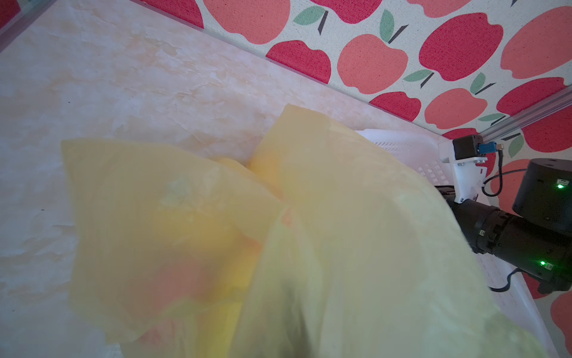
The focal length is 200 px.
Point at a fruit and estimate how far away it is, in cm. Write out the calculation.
Pixel: (257, 19)
Edges: (217, 22), (287, 22)
Apparent span = 287 - 217 = 70 px
Actual span ≈ 15.6 cm
Distance from the camera = focal length · actual span / apparent span = 200 · 15.6 / 70 = 44.6 cm
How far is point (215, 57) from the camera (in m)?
0.415
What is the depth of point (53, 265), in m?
0.205
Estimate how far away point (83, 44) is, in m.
0.316
